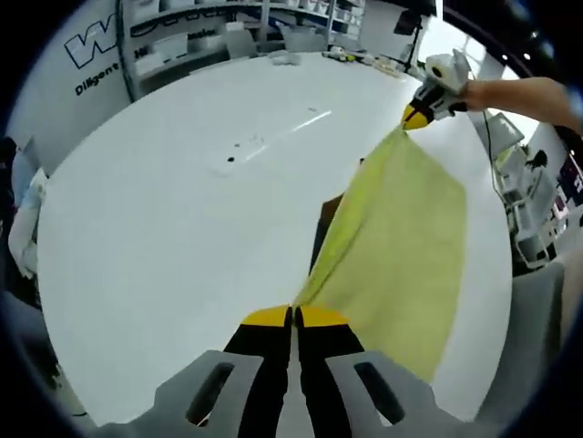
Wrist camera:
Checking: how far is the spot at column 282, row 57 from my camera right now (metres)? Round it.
0.61
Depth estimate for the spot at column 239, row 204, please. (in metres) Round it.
0.22
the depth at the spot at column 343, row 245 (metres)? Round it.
0.18
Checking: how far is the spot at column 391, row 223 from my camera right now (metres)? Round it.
0.21
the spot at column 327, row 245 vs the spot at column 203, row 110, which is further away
spot at column 203, row 110
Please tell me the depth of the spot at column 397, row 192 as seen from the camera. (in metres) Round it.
0.24
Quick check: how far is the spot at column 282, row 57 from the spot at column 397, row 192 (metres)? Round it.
0.78
